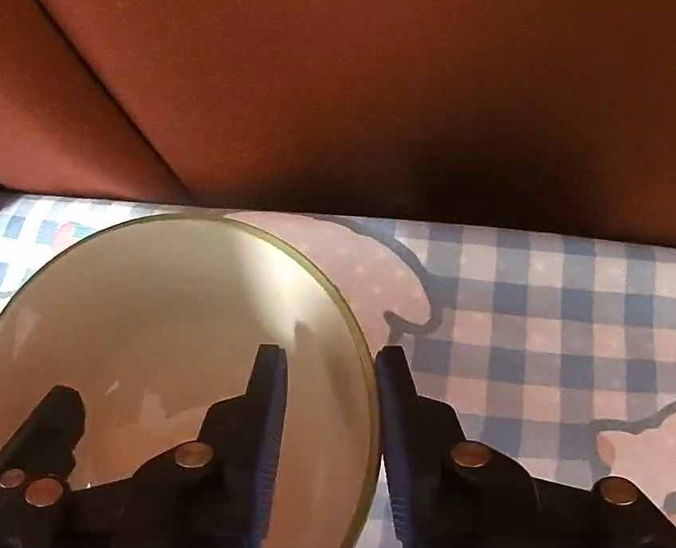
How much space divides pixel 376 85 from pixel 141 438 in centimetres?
14.0

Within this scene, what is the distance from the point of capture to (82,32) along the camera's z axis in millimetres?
138

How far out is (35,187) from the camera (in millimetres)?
237

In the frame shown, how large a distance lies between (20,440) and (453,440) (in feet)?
0.337

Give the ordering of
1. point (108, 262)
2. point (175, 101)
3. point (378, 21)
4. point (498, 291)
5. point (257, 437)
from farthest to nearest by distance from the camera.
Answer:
point (498, 291), point (175, 101), point (108, 262), point (378, 21), point (257, 437)

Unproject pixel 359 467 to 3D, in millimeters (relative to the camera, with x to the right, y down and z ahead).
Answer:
(5, 44, 105)

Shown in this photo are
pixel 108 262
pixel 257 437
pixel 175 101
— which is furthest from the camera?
pixel 175 101

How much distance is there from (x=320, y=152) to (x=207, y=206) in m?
0.080

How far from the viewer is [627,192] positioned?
17.1cm

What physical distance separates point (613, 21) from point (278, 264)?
0.384 ft

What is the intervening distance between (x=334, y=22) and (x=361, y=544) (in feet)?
0.548

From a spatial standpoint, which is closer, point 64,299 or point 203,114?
point 64,299

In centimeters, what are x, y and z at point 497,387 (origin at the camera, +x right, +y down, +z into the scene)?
(5.9, 4.3, 17.2)

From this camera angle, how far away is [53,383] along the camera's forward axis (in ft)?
0.457

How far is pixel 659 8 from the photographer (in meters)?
0.096

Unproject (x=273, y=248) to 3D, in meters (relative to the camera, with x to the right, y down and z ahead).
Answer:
(-0.018, -0.007, 0.134)

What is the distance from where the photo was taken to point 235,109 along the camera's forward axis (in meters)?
0.170

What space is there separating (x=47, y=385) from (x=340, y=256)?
0.416ft

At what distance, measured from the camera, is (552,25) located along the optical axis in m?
0.113

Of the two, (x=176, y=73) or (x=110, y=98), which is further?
(x=110, y=98)

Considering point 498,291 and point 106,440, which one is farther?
point 498,291

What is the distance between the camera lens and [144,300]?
15.2 centimetres

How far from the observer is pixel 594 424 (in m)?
0.159
